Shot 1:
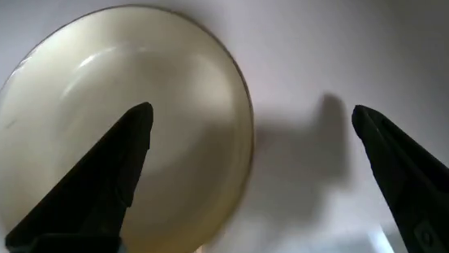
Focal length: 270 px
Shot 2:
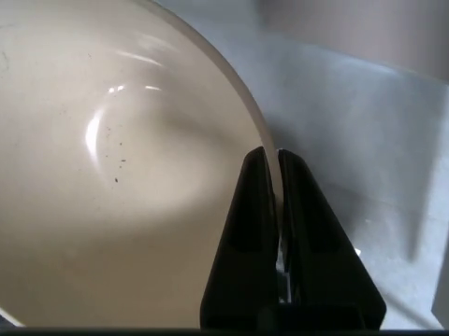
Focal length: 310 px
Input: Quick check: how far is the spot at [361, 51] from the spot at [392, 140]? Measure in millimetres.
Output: 195 mm.
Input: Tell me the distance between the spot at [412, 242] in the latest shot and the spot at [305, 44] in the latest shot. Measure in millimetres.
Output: 462 mm.
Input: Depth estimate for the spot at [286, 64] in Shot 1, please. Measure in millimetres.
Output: 167 mm.
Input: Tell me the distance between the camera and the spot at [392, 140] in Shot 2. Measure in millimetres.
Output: 573 mm.
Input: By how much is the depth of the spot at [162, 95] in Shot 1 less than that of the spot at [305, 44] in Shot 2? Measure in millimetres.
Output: 347 mm.
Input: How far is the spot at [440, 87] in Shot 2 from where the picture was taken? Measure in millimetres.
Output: 485 mm.
